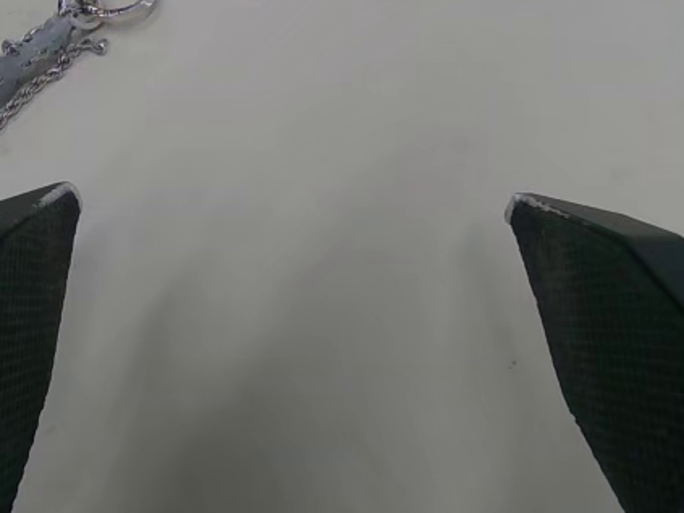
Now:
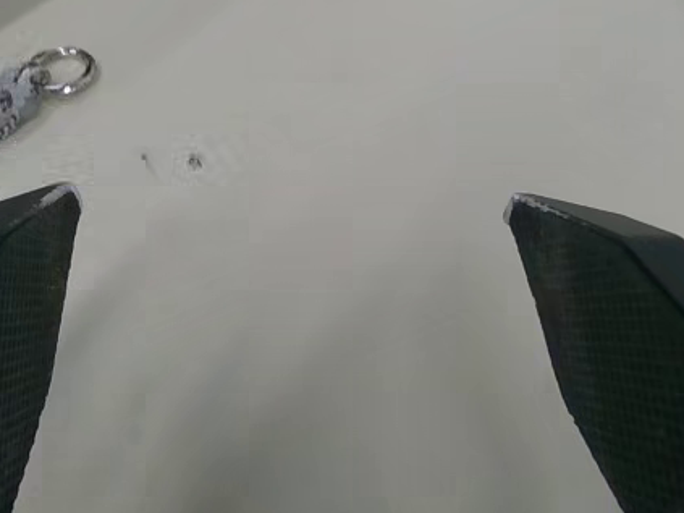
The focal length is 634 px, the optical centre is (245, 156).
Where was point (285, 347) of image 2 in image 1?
[140, 95]
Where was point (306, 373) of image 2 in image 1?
[158, 111]
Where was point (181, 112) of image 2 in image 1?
out of view
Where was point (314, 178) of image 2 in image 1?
out of view
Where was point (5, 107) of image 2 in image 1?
out of view
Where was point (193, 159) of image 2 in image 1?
out of view
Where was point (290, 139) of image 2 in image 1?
out of view
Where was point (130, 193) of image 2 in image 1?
out of view
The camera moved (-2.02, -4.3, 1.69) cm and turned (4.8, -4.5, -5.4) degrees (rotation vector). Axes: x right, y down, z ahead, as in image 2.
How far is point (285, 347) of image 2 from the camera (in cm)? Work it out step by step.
In image 1: (140, 95)
Lens distortion: small
Corrected for the turn = (140, 95) rotated by (-4.8, 4.5, 5.4) degrees = (195, 141)
Shift in y = 141 - 347 = -206 px
Pixels from centre = 141 - 156 = -15 px
Depth = (focal length * move down - pixels from centre * move ahead) / shift = (634 * (-4.3) - (-15) * 1.69) / (-206) = (-2726.2 - (-25.35)) / (-206) = -2700.85 / (-206) = 13.1 cm
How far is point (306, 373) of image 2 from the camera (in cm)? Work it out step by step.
In image 1: (158, 111)
Lens distortion: small
Corrected for the turn = (158, 111) rotated by (-4.8, 4.5, 5.4) degrees = (210, 159)
Shift in y = 159 - 373 = -214 px
Pixels from centre = 159 - 156 = 3 px
Depth = (focal length * move down - pixels from centre * move ahead) / shift = (634 * (-4.3) - 3 * 1.69) / (-214) = (-2726.2 - 5.07) / (-214) = -2731.27 / (-214) = 12.8 cm
